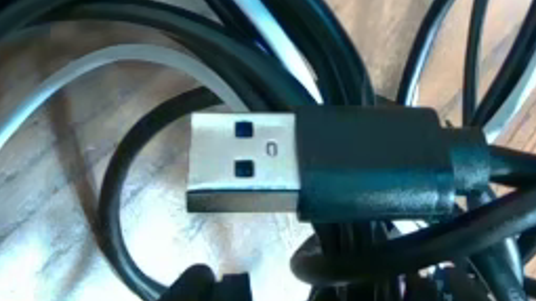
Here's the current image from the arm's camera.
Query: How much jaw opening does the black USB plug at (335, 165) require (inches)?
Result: 0.6
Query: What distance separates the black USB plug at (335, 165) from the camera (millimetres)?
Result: 88
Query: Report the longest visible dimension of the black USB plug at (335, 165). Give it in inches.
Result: 1.5
